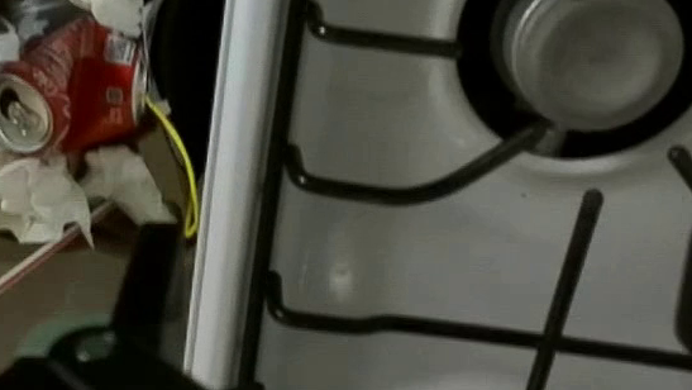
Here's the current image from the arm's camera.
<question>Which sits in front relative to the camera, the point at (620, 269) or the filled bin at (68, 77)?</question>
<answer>point at (620, 269)</answer>
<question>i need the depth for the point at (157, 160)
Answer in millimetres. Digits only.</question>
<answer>640</answer>
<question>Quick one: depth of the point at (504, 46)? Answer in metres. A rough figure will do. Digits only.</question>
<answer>0.36</answer>
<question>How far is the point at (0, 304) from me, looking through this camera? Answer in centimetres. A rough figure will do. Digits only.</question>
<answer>122</answer>
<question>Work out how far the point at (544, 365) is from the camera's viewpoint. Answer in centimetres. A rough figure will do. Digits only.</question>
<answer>43</answer>
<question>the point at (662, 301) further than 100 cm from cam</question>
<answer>Nope.</answer>
